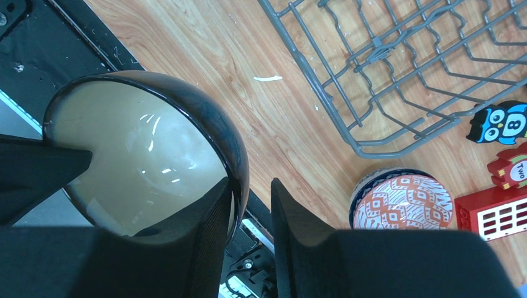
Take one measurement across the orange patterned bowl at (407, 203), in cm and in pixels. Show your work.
True size ≈ 10.9 cm
Edge pixels: (360, 201), (452, 202)
Size in pixels = sqrt((452 - 360)^2 + (202 - 201)^2) = 92 px
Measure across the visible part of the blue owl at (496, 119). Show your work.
True size ≈ 4.7 cm
Edge pixels: (496, 105), (496, 141)
Size in pixels = 141 - 105 = 36 px
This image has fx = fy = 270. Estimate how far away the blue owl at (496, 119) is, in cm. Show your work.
Depth = focal length * true size / size in pixels = 270 * 4.7 / 36 = 35.2 cm
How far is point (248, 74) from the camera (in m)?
0.322
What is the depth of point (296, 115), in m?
0.342
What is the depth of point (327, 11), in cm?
29.6
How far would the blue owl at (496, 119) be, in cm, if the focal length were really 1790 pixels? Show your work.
Depth = focal length * true size / size in pixels = 1790 * 4.7 / 36 = 233.7 cm
